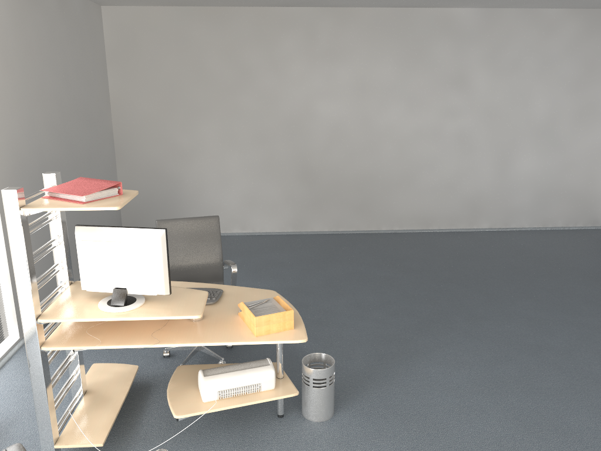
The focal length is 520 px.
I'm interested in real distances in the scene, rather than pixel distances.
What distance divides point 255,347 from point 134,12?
4.65 metres

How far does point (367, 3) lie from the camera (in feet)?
20.8

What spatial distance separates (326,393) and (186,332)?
98 centimetres

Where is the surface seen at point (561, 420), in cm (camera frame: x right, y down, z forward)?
(164, 123, 328)

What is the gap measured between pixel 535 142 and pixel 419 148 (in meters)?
1.63

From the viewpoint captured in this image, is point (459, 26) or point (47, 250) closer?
point (47, 250)

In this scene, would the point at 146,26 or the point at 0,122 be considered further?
the point at 146,26

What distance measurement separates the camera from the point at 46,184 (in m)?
2.95

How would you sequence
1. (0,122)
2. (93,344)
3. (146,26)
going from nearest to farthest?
(93,344) → (0,122) → (146,26)

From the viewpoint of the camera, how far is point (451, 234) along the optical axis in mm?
7322

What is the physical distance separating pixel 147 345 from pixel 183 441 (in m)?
0.76

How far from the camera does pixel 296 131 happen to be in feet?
23.0

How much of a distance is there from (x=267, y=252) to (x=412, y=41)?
3.33 meters

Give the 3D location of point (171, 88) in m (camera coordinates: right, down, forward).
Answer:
(-1.68, -1.78, 6.78)

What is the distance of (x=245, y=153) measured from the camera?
705cm

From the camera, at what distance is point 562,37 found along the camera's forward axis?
689 cm

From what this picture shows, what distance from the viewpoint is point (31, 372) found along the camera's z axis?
8.98ft

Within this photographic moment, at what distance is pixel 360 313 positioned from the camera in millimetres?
4818

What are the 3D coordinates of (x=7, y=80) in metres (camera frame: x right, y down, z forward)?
(-2.32, -1.15, 4.12)

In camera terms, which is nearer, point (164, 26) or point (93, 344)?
point (93, 344)

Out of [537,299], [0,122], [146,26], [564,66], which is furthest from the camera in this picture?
[564,66]

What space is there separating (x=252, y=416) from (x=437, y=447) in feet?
3.77

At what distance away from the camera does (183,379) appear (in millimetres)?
3236
